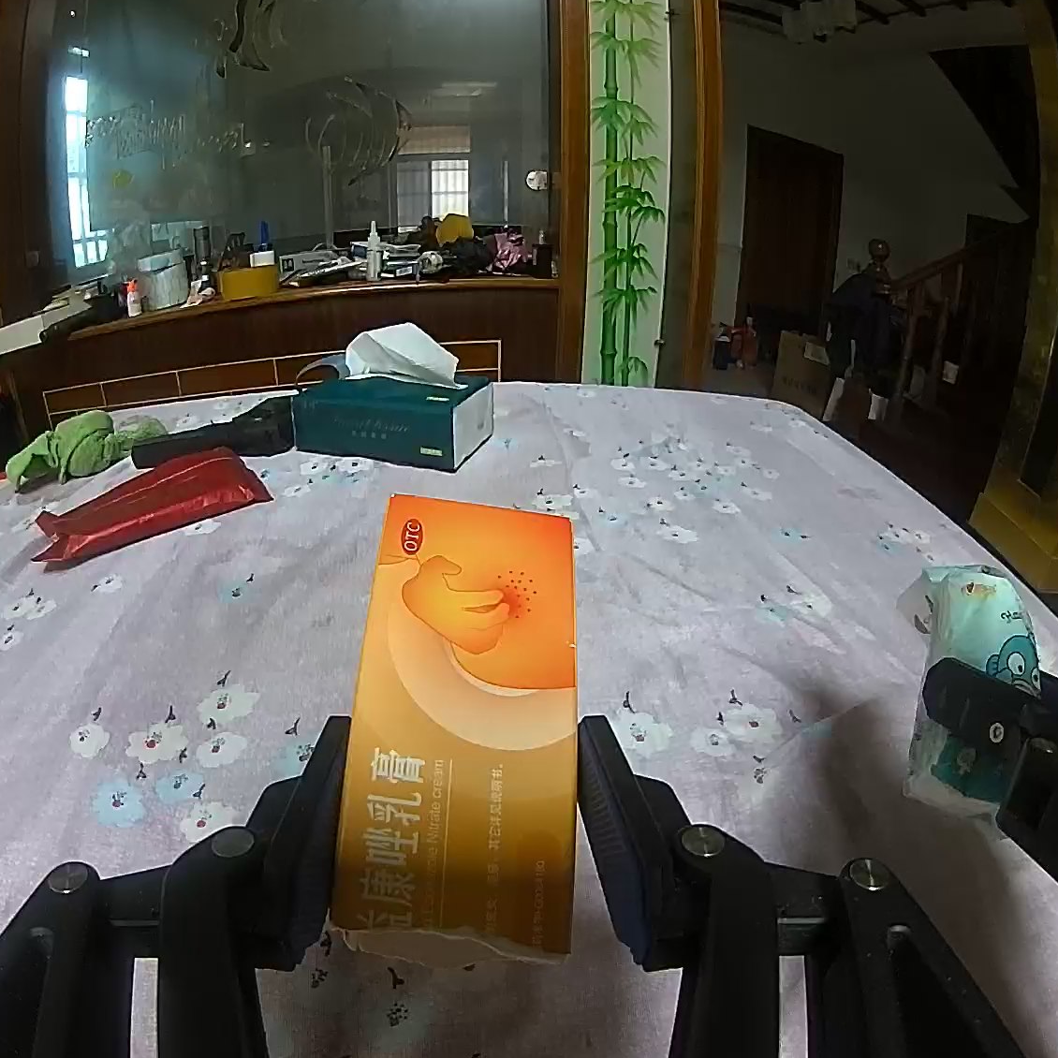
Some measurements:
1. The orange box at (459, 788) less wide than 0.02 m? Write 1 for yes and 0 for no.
0
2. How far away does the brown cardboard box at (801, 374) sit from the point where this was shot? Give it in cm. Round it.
approx. 298 cm
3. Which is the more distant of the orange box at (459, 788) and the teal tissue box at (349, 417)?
the teal tissue box
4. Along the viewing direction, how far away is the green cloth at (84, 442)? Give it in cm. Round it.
approx. 43 cm
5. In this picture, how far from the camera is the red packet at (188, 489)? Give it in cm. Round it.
approx. 37 cm
